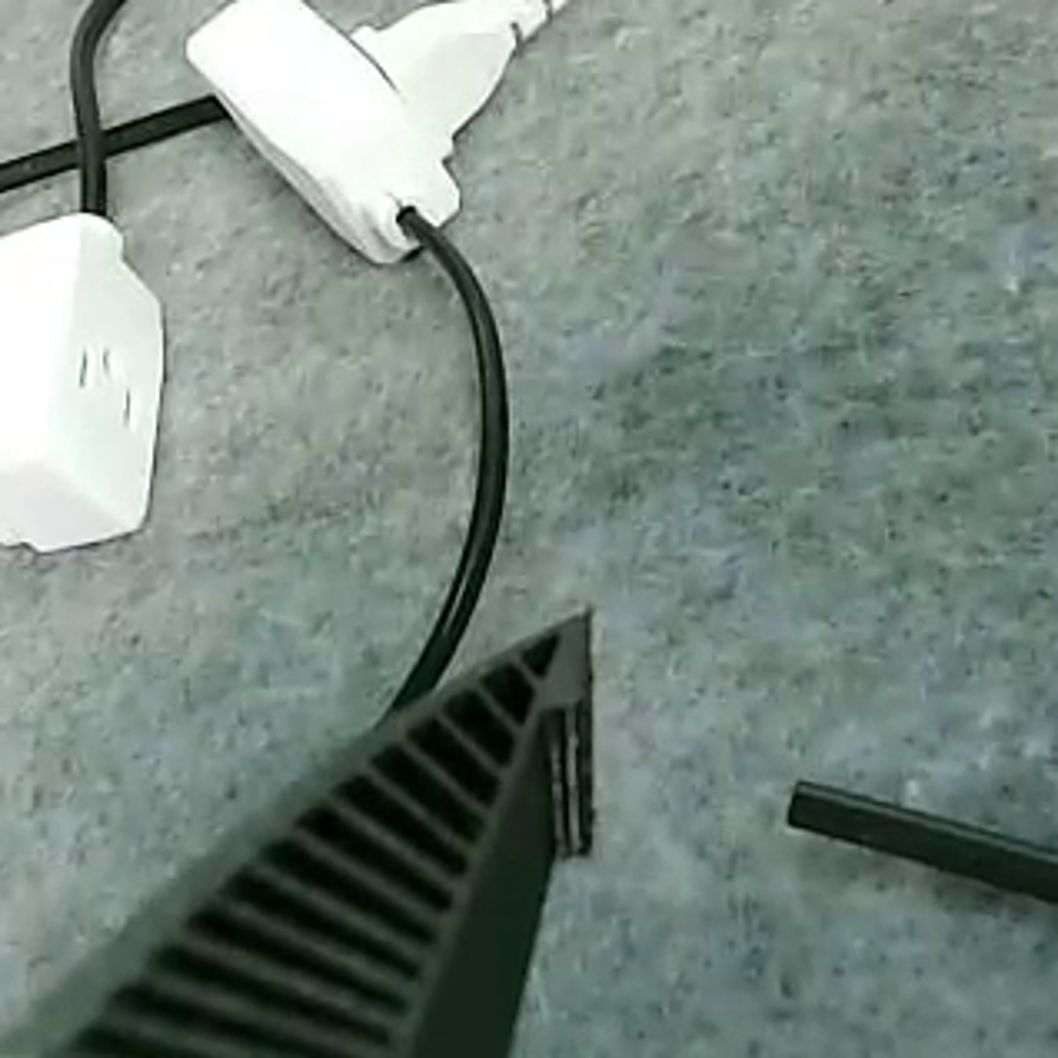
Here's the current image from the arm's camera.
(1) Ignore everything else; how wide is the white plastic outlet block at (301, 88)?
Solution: About 2.2 cm
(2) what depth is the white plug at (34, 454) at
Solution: About 21.9 cm
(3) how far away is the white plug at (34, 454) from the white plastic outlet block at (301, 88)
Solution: About 6.9 cm
